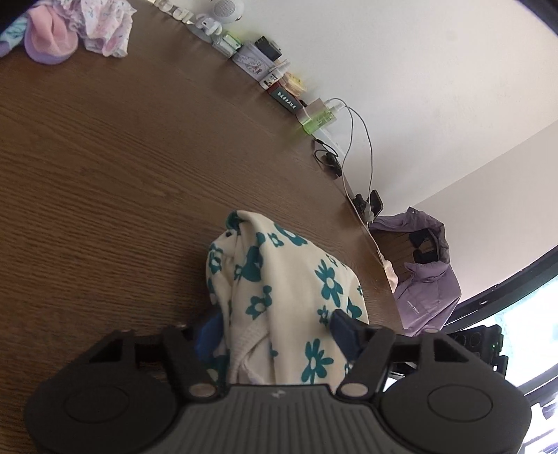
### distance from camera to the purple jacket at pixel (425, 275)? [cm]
85.0 cm, roughly.

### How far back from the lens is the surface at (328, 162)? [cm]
Its depth is about 64.9 cm.

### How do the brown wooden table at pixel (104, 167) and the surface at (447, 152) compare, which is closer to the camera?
That's the brown wooden table at pixel (104, 167).

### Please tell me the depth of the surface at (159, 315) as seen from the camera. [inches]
Around 5.2 in.

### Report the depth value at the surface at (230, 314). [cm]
I'd say 13.8 cm.

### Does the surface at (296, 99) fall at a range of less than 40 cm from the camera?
no

